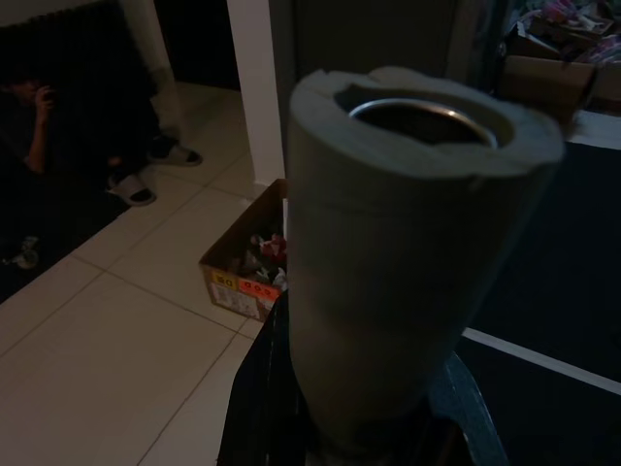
Query: Give the depth of the broom handle located at (417, 244) relative to the camera.
Result: ~0.050 m
Query: How far back from the lens is pixel (334, 439)?
Result: ~0.065 m
Query: Which has the larger depth value, pixel (571, 60) or pixel (354, 439)?
Result: Pixel (571, 60)
